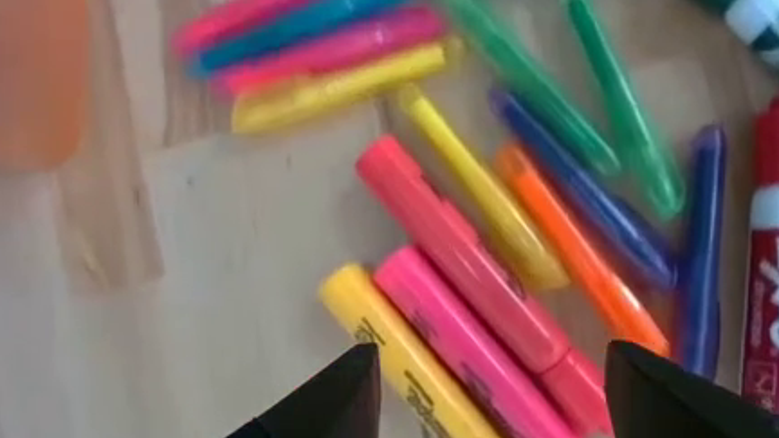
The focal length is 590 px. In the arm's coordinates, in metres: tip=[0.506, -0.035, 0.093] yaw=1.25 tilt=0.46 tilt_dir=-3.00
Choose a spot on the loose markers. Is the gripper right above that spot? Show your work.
Loose markers: at (489, 314)
Going straight down, the gripper lands at: (535, 345)
Offset right in the image: about -0.015 m
Offset up in the image: about 0.010 m
Image right, in the arm's axes = (cos(yaw), sin(yaw)) = (cos(1.25), sin(1.25)) = (0.315, 0.949)
Image up, in the arm's axes = (-sin(yaw), cos(yaw)) = (-0.949, 0.315)
Move = offset right * image right + offset up * image up = -0.015 * (0.315, 0.949) + 0.010 * (-0.949, 0.315) = (-0.014, -0.011) m
New position = tip + move = (0.506, -0.035) + (-0.014, -0.011) = (0.492, -0.046) m
Distance to move = sqrt((-0.014)^2 + (-0.011)^2) = 0.018 m
Lined up (within 0.02 m)? 0.018 < 0.02, so yes
